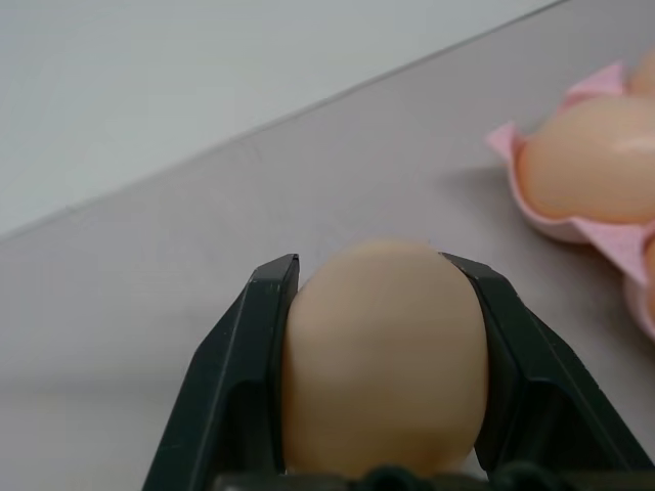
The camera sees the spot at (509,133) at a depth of 120 mm.
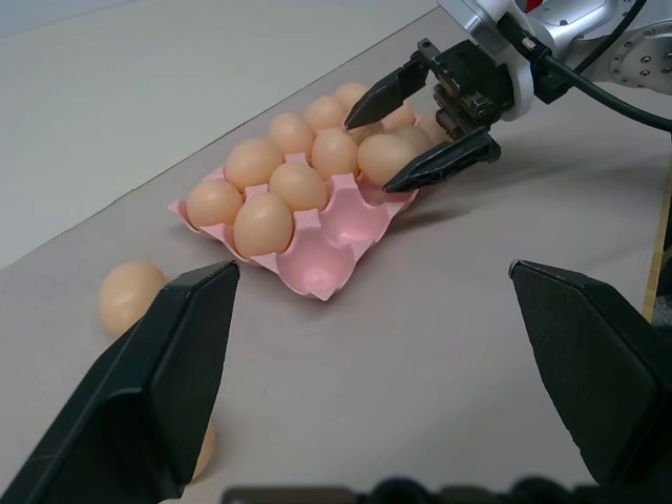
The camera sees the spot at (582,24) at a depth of 284 mm.
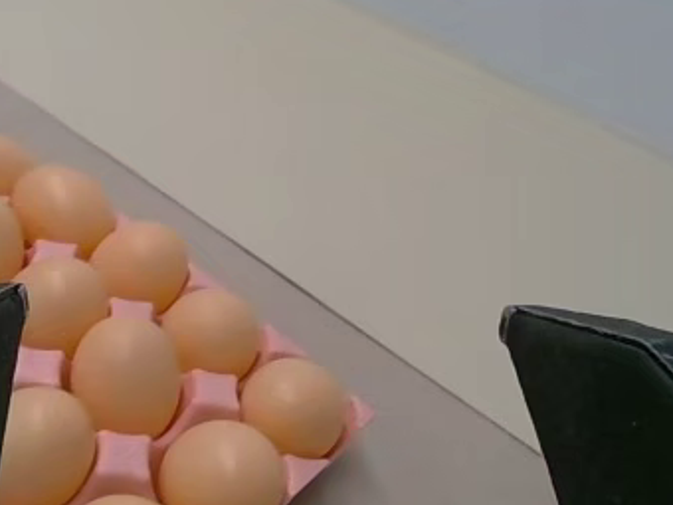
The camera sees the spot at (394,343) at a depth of 381 mm.
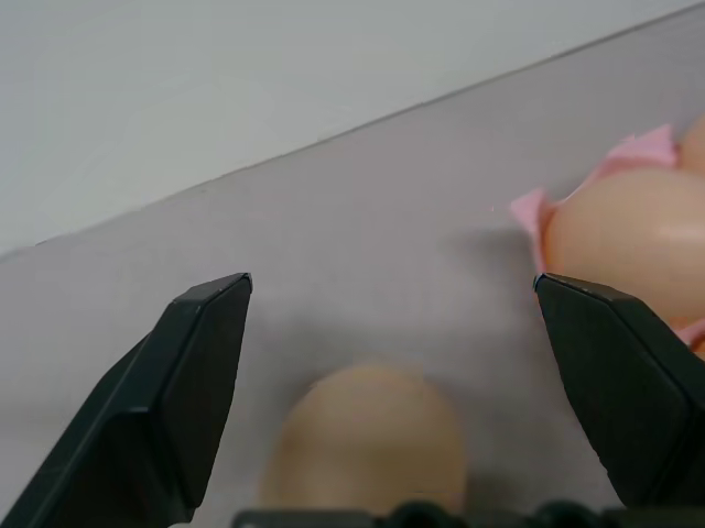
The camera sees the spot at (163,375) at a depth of 62 mm.
